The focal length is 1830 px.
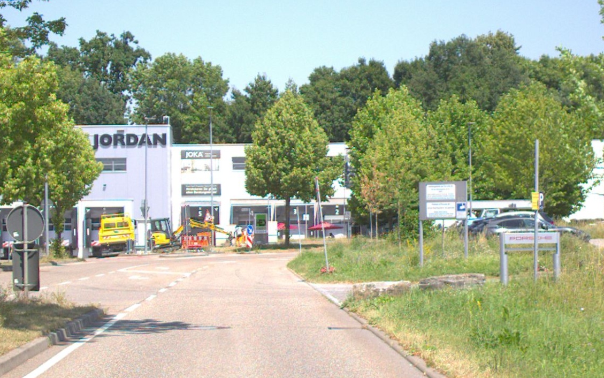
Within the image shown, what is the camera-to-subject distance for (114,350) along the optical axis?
21.1 meters

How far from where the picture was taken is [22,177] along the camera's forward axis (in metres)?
79.7

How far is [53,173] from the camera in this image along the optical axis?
261 feet

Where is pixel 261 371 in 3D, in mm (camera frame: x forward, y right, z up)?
(17812, -397, -1762)

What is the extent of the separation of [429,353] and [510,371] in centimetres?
308

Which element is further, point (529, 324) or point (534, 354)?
point (529, 324)

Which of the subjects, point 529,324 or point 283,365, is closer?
point 283,365

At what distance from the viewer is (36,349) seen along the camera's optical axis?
63.7ft

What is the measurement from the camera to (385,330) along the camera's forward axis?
25074 mm

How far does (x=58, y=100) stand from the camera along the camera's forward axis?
65870mm

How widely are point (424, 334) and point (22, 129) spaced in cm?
4335

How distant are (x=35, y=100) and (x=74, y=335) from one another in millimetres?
43047

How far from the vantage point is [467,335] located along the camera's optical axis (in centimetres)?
2164

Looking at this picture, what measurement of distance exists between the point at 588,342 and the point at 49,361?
561 cm

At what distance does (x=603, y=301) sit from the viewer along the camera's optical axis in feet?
80.3

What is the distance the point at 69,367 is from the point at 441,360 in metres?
3.77

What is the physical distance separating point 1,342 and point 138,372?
2.39 m

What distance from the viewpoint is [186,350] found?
21.1 meters

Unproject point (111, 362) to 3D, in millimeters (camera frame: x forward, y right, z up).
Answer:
(19311, -2017, -1813)

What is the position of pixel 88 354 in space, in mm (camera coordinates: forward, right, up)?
(20121, -2358, -1809)
